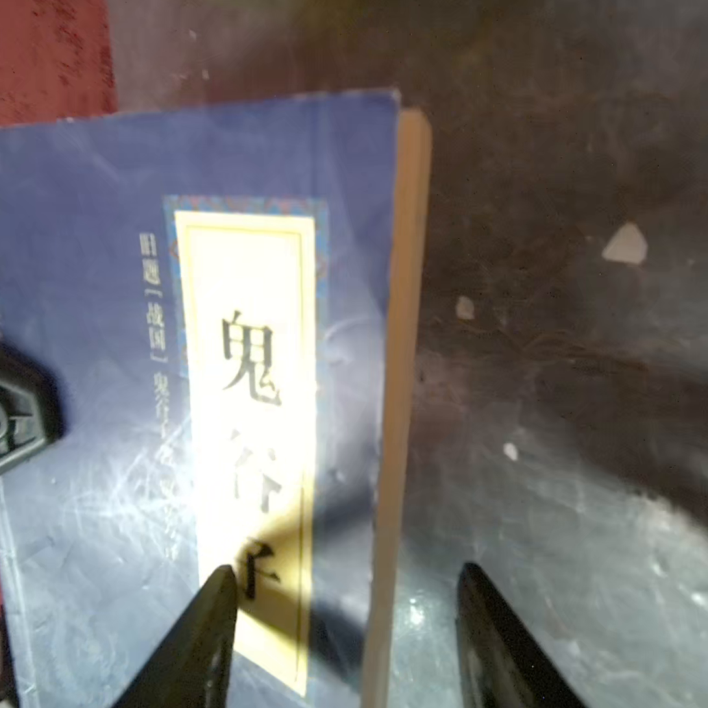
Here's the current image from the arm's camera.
### To line up with the yellow label @ [245, 256], should the gripper slide right or left?
A) left B) right
A) left

### Give the horizontal direction the book @ [189, 256] has to move in to be centred in the image.
A) right B) left
A) right

### As seen in this image, should the gripper go down or up to get clear of the yellow label @ [245, 256]?
A) up B) down
B) down

